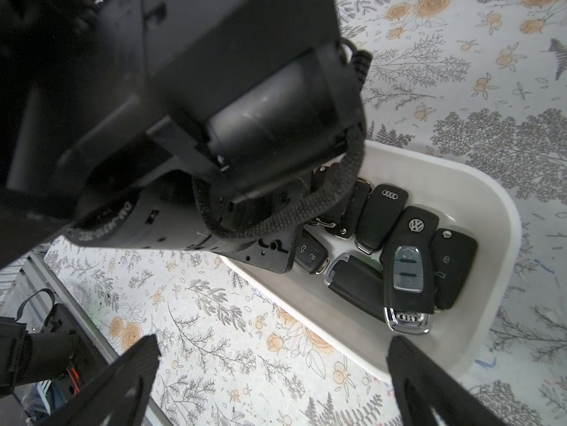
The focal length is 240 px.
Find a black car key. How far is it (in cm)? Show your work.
Position in the image: (388, 198)
Opposite edges: (363, 210), (393, 225)
Size in pixels = sqrt((393 - 363)^2 + (225 - 210)^2) = 34 px
Actual size ≈ 3.2 cm
Depth = focal length * actual size / size in pixels = 240 * 3.2 / 34 = 22.6 cm
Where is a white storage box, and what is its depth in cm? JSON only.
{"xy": [449, 188], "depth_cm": 20.8}
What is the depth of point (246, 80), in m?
0.068
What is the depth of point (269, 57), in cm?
6.4
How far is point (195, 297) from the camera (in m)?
0.333
